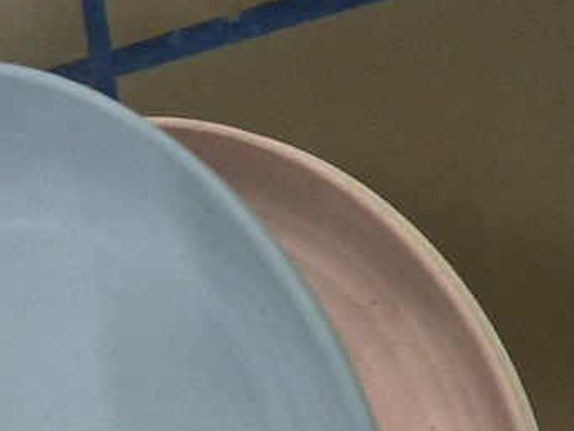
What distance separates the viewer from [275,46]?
0.823ft

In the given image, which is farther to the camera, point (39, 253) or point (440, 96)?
point (440, 96)

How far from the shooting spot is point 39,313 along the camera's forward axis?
192 millimetres

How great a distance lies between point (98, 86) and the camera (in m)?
0.282

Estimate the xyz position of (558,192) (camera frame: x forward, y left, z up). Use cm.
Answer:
(21.3, -7.6, 0.6)

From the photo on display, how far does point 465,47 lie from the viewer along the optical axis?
0.734ft

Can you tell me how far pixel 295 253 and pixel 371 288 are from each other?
26 mm

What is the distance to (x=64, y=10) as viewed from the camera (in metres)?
0.288

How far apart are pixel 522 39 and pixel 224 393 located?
0.128 metres

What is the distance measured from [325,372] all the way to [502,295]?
8.5cm

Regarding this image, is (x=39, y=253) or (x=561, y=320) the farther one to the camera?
(x=561, y=320)

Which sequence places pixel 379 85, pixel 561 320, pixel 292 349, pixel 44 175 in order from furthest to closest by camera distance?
1. pixel 379 85
2. pixel 561 320
3. pixel 44 175
4. pixel 292 349

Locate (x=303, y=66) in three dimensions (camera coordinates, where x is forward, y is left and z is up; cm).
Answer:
(24.7, -0.5, 4.7)

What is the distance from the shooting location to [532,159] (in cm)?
21.6

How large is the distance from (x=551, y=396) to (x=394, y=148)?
0.084 meters

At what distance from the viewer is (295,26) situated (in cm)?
24.8

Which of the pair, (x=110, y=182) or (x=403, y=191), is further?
(x=403, y=191)

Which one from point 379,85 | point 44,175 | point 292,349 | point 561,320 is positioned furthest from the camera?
point 379,85

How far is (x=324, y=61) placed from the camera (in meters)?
0.243

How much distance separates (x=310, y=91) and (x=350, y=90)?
14mm

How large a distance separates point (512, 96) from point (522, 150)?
1.6cm

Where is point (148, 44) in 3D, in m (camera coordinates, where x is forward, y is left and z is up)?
(0.272, 0.048, 0.059)

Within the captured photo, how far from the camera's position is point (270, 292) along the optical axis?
0.528ft
